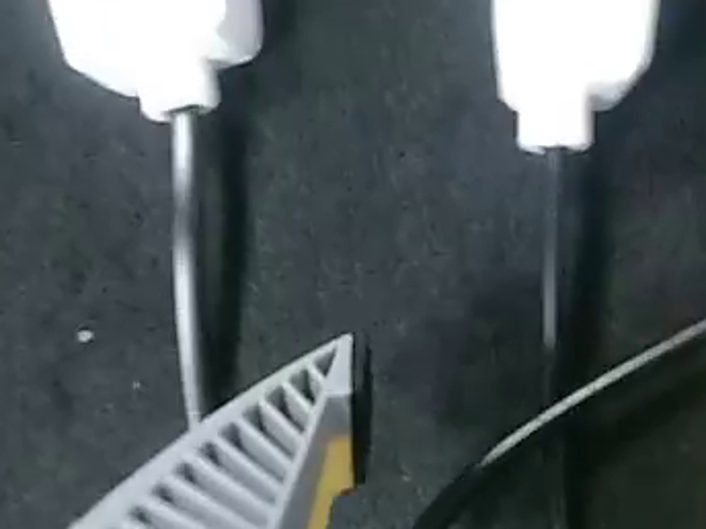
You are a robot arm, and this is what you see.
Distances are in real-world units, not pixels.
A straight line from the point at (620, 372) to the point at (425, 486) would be 35 mm long.
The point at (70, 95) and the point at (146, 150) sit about 19 mm from each other.
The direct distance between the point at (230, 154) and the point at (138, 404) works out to 44 mm.
